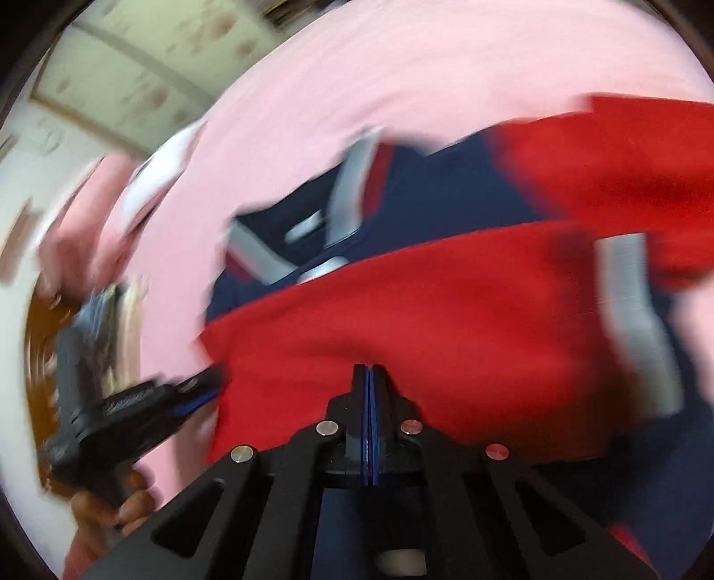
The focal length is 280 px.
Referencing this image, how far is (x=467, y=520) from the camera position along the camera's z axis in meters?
0.04

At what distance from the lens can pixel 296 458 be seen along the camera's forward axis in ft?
0.22

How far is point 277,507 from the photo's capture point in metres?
0.05

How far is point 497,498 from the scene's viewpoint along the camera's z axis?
5.1 centimetres

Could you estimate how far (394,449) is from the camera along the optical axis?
0.07 meters

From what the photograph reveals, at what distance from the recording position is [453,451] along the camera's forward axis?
0.218 feet

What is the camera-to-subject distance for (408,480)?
66mm

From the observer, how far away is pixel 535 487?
1.95 inches
